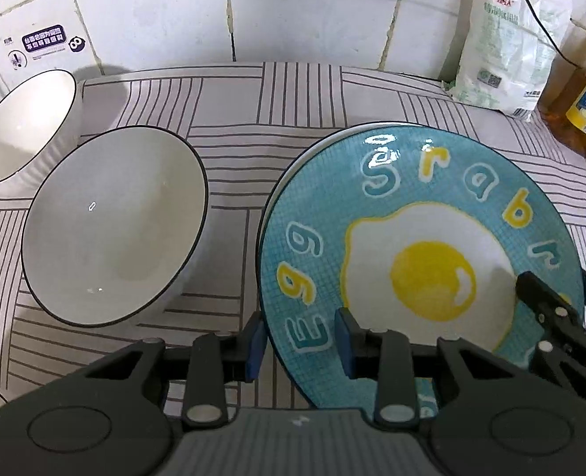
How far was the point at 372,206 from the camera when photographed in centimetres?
19.2

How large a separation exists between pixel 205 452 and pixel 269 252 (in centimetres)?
11.7

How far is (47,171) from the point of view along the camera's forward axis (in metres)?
0.19

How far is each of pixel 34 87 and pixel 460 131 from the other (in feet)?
1.28

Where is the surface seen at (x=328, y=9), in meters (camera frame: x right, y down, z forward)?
(0.031, -0.204, 0.241)

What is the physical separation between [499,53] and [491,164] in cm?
12.3

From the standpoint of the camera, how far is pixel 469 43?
9.17 inches

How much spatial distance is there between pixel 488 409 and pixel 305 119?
24.4 cm

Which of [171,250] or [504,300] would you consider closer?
[504,300]

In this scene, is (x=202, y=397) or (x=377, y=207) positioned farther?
(x=377, y=207)

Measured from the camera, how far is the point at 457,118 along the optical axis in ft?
0.88

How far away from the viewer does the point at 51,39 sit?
0.740 ft

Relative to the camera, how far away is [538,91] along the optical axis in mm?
234

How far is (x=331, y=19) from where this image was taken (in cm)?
25.1

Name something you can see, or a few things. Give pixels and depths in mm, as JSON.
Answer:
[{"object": "white plate", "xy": [295, 167], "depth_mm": 182}]

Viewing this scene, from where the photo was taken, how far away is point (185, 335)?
187mm

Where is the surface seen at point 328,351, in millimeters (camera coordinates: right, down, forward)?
(17, 54, 151)
